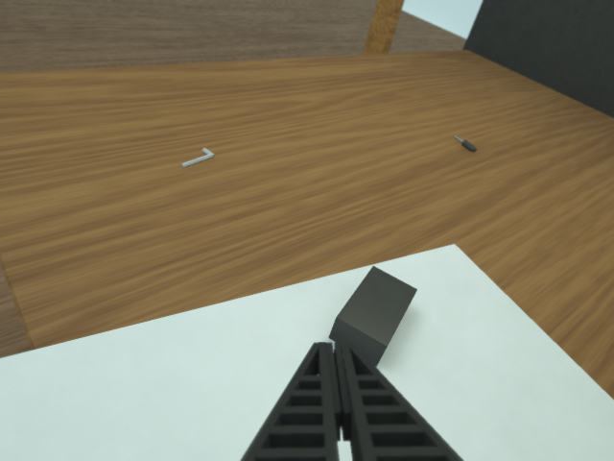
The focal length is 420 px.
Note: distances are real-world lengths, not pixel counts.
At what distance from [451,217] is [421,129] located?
21.3cm

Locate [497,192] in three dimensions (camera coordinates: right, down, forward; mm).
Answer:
(233, -46, 514)

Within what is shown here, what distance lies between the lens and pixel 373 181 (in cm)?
47.6

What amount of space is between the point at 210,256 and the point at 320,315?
0.099m

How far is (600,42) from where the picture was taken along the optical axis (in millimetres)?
840

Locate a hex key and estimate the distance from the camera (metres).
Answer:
(200, 159), 0.435 metres

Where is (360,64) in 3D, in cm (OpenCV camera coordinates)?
(10.0, -30.9, 79.0)

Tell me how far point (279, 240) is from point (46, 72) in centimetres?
38.5

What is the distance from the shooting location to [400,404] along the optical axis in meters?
0.118

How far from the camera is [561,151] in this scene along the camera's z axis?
2.166 feet

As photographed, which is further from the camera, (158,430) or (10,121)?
(10,121)

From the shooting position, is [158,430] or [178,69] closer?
[158,430]

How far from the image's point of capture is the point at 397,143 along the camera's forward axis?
56.4 centimetres

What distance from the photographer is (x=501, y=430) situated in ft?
0.885

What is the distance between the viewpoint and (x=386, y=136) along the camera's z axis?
573 millimetres

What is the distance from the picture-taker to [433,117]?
0.660 m

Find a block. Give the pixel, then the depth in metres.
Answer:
(373,313), 0.293 metres

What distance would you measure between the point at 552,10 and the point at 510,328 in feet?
2.794

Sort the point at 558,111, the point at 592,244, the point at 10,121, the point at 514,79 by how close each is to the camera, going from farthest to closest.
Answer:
the point at 514,79
the point at 558,111
the point at 592,244
the point at 10,121

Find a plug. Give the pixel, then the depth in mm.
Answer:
(466, 144), 589 mm
